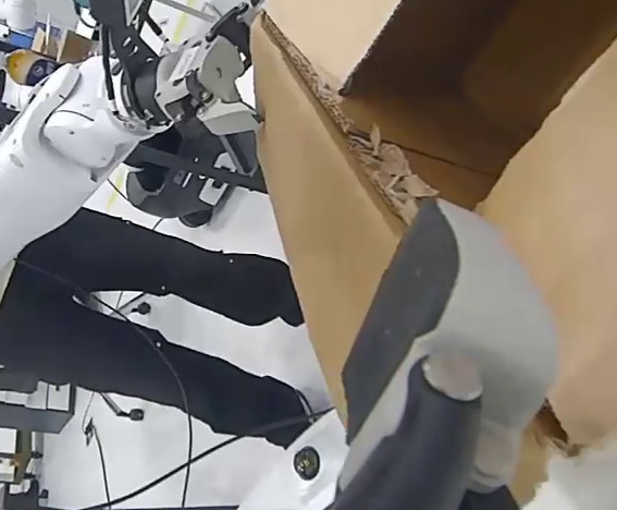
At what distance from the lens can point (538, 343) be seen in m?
0.091

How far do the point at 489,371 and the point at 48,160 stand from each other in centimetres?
51.2

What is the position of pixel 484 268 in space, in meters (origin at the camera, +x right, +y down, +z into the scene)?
(0.026, 0.002, 0.092)

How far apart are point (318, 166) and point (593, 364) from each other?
13.9 centimetres

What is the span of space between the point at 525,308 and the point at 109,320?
39.66 inches

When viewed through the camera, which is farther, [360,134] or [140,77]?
[140,77]

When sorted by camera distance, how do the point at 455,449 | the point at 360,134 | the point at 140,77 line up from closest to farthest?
the point at 455,449 < the point at 360,134 < the point at 140,77

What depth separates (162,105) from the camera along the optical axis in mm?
400

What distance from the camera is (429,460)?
0.075 metres

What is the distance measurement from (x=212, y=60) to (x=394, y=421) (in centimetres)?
35.5

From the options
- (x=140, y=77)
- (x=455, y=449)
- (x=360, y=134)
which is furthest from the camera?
(x=140, y=77)

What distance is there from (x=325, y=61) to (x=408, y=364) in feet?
0.736

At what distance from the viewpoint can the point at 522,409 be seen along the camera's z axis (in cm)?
9.2

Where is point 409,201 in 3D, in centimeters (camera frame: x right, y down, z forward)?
(3.9, -2.0, 22.9)

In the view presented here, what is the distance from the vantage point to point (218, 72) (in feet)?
1.275

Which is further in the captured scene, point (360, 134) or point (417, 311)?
point (360, 134)

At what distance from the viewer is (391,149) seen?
0.839 feet

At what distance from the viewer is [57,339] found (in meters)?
0.923

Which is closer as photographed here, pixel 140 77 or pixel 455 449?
pixel 455 449

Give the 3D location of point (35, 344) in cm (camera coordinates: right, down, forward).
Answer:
(-48.8, 17.8, 90.2)

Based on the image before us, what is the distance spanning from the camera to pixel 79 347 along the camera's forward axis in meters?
0.941

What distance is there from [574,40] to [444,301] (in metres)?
0.287

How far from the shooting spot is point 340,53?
0.272m
